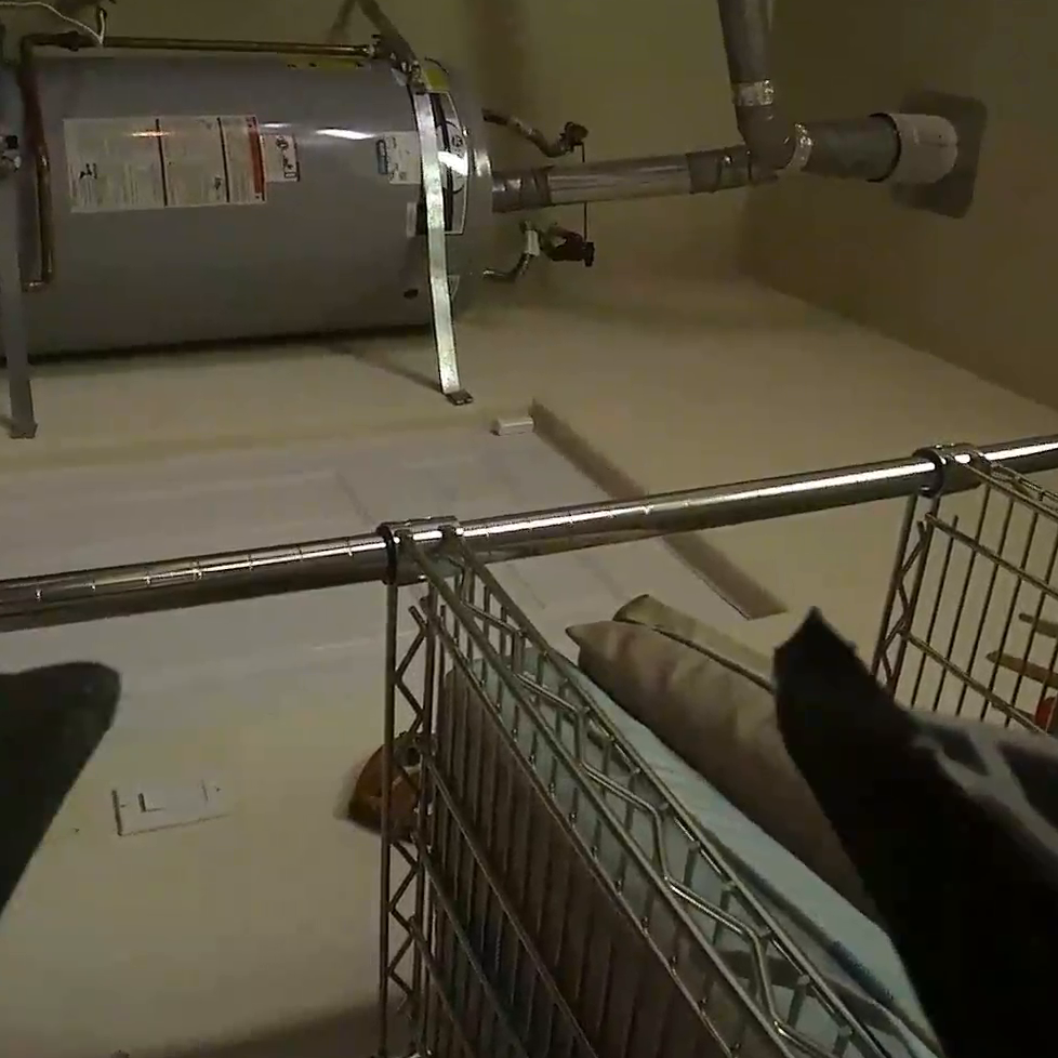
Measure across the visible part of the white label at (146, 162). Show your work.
Real size ≈ 39.5 cm
Edge pixels: (62, 166), (267, 158)
Size in the image = √((267 - 62)² + (166 - 158)²) = 205 px
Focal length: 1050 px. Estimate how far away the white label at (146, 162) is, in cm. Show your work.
Depth = focal length × real size / size in the image = 1050 × 39.5 / 205 = 202.3 cm
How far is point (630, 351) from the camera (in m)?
2.48
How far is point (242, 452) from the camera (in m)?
1.90
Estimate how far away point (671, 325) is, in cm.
269.0
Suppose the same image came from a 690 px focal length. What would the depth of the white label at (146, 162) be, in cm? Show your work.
Depth = focal length × real size / size in the image = 690 × 39.5 / 205 = 133.0 cm
